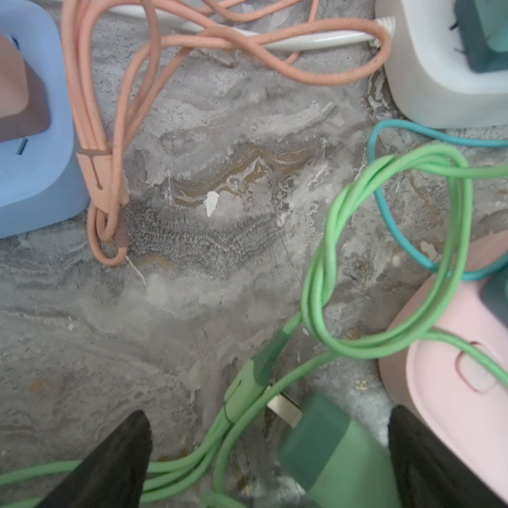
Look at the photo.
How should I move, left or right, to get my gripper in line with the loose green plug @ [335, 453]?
right

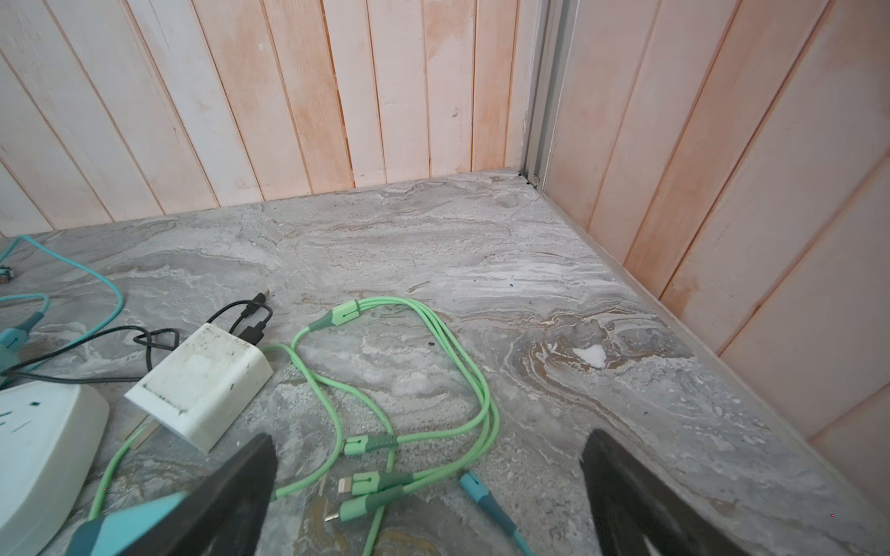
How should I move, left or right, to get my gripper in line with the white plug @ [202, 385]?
left

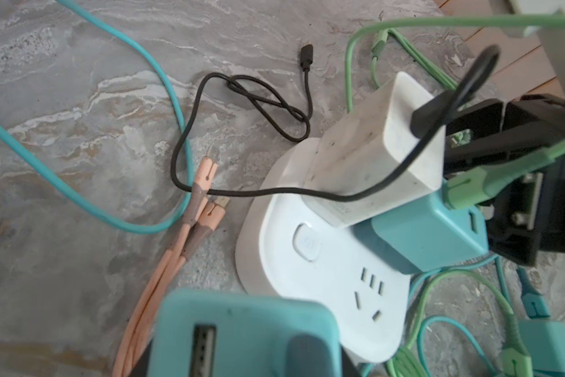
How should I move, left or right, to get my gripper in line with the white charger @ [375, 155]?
right

